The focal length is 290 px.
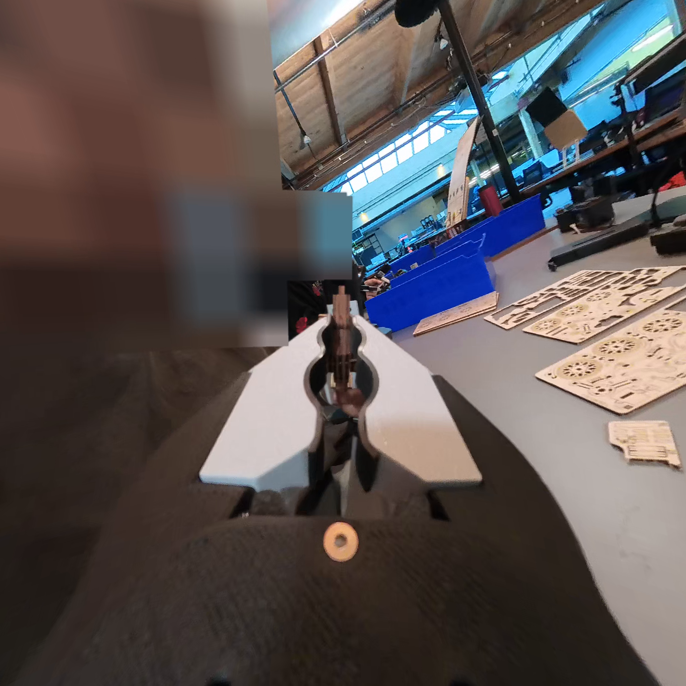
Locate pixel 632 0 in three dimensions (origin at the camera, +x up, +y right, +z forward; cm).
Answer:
(504.4, 427.1, 423.9)

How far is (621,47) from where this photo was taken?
4410 millimetres

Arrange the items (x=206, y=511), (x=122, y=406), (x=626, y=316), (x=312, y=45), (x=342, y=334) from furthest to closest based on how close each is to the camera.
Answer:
(x=312, y=45), (x=626, y=316), (x=122, y=406), (x=342, y=334), (x=206, y=511)

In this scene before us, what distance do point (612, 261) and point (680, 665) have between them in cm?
50.9

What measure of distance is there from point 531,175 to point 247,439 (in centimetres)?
569.4

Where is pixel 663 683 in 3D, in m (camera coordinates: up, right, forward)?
(-0.122, 0.115, 0.103)

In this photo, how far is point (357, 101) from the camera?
15.726 feet

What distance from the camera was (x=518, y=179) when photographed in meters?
4.391

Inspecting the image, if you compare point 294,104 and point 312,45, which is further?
point 294,104

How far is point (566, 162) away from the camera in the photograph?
230.4cm

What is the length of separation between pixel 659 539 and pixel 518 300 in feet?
1.364

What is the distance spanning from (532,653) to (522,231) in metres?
1.098

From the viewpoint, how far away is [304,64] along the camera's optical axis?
3415 mm

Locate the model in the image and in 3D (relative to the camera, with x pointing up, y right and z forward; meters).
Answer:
(341, 334), at (0.004, -0.001, 0.136)

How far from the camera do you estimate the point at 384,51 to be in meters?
4.040

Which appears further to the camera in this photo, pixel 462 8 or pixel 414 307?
pixel 462 8

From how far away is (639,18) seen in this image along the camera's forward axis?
4.240m

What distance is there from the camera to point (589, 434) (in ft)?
0.670
